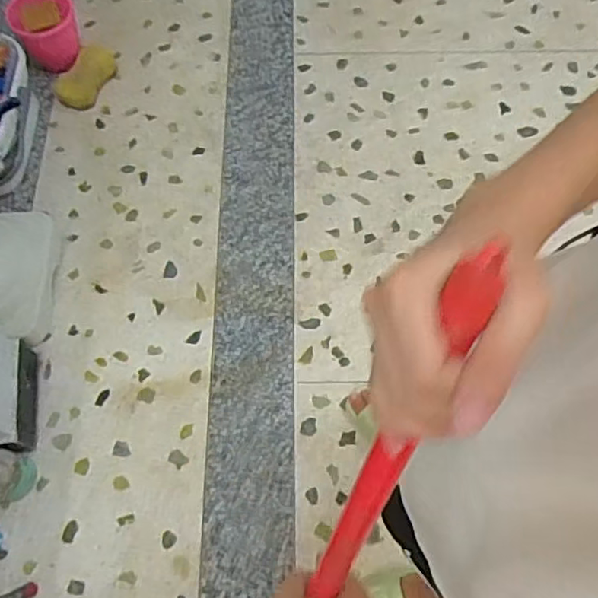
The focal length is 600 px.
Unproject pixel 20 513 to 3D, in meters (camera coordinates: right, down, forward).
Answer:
(-0.593, 0.457, 1.277)

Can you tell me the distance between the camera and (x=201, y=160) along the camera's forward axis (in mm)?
1636

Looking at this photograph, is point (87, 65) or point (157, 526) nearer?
point (157, 526)

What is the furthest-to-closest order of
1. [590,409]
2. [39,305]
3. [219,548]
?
[39,305] → [219,548] → [590,409]

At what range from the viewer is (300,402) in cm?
138.1

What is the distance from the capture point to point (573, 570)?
293mm

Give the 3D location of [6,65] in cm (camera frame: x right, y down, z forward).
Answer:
(-77.7, -62.0, 159.2)

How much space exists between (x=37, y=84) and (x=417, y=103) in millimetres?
1087

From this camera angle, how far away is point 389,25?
191.5 centimetres

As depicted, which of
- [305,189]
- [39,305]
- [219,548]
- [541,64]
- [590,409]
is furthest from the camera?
[541,64]

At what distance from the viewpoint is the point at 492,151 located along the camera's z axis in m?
1.656

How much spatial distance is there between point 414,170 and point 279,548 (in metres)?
1.010

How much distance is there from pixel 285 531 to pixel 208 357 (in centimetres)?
43.0

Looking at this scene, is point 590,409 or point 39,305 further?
point 39,305

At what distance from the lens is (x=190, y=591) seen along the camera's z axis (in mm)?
1233

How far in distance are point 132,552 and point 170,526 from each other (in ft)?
0.304

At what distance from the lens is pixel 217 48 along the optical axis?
1814mm

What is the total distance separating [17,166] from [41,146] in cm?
8.8

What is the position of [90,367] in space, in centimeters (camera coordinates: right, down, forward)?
(-49.1, 16.1, 141.5)

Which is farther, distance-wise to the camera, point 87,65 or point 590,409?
point 87,65

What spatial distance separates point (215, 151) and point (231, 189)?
13.8 cm

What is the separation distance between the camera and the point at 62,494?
1299mm

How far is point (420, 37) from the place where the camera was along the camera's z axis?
189.8 cm
